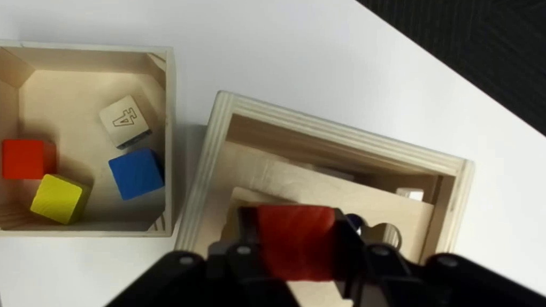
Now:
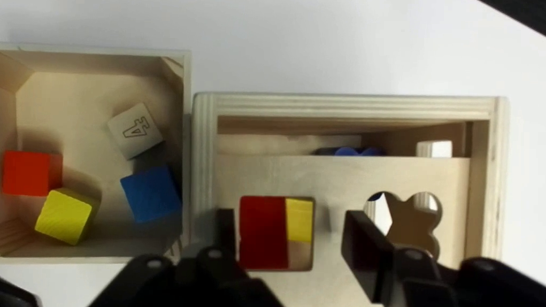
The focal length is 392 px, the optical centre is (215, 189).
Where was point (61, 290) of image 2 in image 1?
[13, 258]
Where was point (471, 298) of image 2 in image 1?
on the gripper
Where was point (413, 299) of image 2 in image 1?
on the gripper
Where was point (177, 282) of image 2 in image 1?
on the gripper
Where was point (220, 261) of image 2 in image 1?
on the gripper
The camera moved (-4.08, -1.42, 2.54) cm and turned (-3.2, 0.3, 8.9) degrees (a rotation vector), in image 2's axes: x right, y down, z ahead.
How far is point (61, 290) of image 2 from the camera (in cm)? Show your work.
In image 1: (13, 258)
Lens distortion: small
Without the rotation = (13, 258) rotated by (3.2, -0.3, -8.9) degrees = (24, 266)
Shift in x = 24 − 61 = -37 px
Pixels from centre = 24 − 215 = -191 px
Depth = (focal length × move right − pixels from centre × move ahead) ÷ shift = (392 × (-4.08) − (-191) × 2.54) ÷ (-37) = (-1599.36 − (-485.14)) ÷ (-37) = -1114.22 ÷ (-37) = 30.1 cm
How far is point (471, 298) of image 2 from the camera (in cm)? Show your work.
In image 1: it moves with the camera, so can't triangulate
Depth ≈ 11.4 cm
